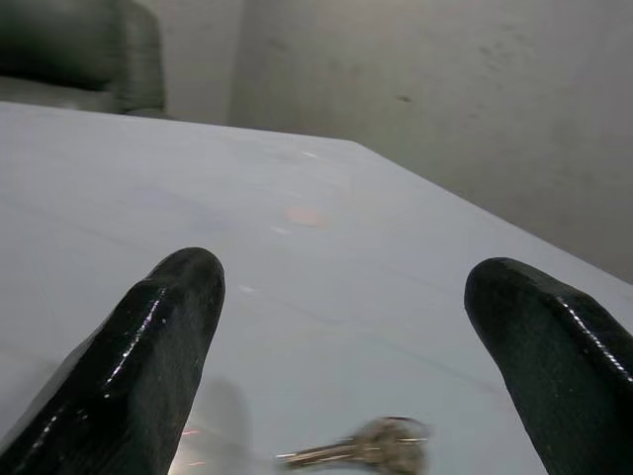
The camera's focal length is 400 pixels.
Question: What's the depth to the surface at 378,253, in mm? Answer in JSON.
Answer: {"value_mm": 388}

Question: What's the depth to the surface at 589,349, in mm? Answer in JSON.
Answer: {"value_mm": 64}

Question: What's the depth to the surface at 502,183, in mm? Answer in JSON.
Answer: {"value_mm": 905}

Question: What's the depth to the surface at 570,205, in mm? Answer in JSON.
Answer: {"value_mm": 838}

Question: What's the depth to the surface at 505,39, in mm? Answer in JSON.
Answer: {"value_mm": 883}

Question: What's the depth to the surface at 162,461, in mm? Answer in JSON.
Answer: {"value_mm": 69}

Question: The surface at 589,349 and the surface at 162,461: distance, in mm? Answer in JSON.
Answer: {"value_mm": 73}

